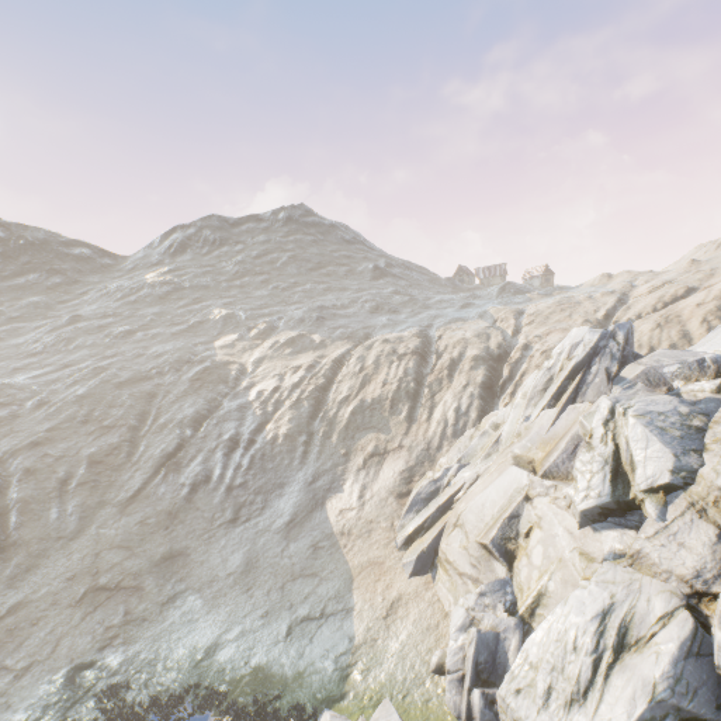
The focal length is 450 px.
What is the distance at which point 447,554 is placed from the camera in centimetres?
2222

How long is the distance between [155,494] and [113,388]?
767 inches

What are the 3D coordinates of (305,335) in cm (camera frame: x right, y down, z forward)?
(-694, -321, 5919)

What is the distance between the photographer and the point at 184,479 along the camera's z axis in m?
34.6

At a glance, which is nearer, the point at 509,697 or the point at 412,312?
the point at 509,697

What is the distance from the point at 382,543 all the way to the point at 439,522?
11.7ft

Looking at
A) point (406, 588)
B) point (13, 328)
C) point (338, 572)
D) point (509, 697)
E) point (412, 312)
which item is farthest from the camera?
point (13, 328)

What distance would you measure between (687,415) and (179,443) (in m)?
36.4

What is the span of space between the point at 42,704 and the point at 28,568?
11.0m

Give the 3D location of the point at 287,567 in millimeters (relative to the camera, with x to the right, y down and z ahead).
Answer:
(-4148, 11986, 26189)

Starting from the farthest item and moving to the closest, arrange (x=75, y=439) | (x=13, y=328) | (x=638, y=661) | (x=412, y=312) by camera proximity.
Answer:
(x=13, y=328) > (x=412, y=312) > (x=75, y=439) > (x=638, y=661)

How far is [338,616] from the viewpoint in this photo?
21.7 metres

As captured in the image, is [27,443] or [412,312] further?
[412,312]

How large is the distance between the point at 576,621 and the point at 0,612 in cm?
2989

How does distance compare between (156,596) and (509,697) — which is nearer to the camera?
(509,697)

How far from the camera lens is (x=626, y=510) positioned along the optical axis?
1546cm

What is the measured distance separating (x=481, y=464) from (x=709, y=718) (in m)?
16.7

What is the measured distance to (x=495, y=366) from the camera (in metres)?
39.6

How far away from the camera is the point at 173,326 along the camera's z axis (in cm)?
6931

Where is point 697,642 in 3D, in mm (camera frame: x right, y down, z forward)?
(8674, 7267, 10865)

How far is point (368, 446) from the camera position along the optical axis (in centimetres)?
3493

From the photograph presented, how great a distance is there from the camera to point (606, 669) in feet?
38.2

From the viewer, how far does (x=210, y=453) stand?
122 ft
